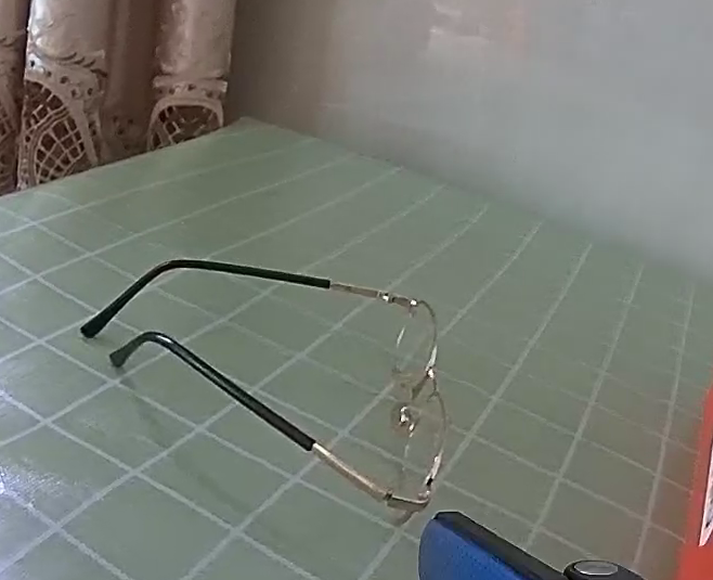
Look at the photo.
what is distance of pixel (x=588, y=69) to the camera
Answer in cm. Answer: 55.7 cm.
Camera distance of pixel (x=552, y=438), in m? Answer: 0.303 m.
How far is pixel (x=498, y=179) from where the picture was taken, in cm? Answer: 60.9 cm.
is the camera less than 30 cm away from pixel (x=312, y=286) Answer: No.
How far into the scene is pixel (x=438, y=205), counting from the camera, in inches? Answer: 20.7 in.
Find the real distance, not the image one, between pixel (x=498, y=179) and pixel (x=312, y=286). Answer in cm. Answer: 28.9 cm.
